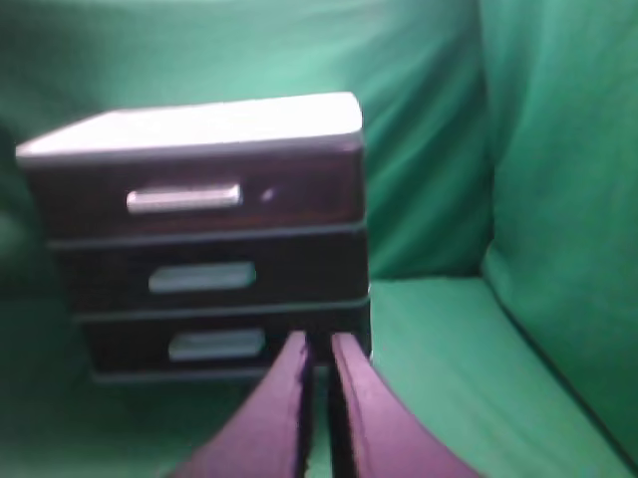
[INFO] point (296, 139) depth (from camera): 44.0 cm
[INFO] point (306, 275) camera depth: 50.8 cm
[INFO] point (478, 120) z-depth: 66.0 cm
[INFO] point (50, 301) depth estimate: 72.9 cm
